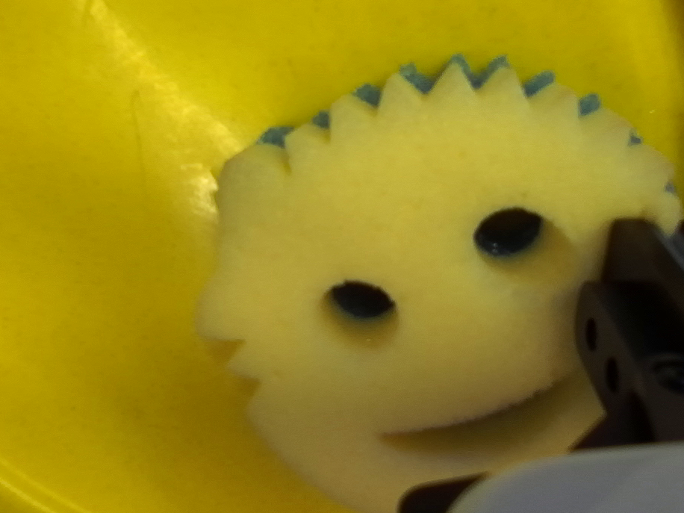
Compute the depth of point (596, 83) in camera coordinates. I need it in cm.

18 cm.

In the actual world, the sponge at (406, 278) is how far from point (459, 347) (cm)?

2 cm.

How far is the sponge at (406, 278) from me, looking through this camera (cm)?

16 cm.

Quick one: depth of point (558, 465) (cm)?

8 cm.

